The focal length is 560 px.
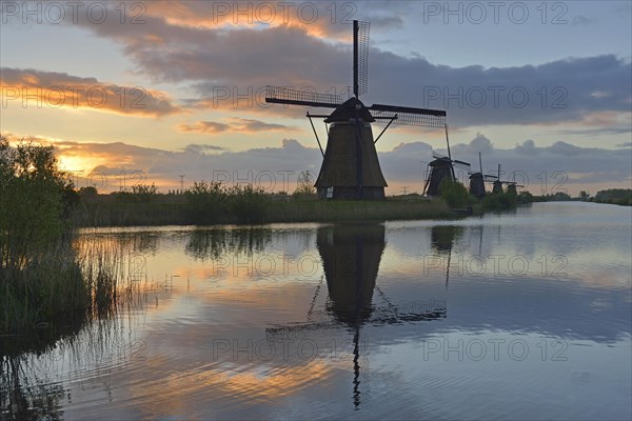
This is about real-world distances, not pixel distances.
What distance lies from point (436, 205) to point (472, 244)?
1076 inches

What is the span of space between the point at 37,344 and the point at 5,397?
2.59 m

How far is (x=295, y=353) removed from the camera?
9.52 m

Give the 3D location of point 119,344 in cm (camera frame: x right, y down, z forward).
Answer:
(-353, 241, 1009)

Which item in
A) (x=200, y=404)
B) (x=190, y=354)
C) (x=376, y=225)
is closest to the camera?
(x=200, y=404)

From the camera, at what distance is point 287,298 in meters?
14.7

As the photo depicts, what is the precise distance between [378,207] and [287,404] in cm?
4036

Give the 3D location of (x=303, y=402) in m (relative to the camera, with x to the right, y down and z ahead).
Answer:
(-0.16, 2.47, 7.23)

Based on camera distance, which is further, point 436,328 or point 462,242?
point 462,242

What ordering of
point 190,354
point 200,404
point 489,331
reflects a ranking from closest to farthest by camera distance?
point 200,404, point 190,354, point 489,331

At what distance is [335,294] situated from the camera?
50.3 feet

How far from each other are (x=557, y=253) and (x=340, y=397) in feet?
67.6

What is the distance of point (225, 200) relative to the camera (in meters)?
41.8

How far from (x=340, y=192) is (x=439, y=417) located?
42.2 metres

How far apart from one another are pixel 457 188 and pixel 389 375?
210 ft

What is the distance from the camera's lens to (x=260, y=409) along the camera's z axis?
22.8 ft

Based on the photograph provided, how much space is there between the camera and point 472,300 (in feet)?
46.9

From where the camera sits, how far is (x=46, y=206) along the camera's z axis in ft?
40.8

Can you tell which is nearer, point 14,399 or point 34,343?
point 14,399

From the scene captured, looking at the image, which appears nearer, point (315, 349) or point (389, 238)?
point (315, 349)

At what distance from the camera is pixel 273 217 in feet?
144

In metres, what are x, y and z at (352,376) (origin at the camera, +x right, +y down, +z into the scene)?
(0.54, 2.45, 8.28)

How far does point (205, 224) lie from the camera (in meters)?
41.2
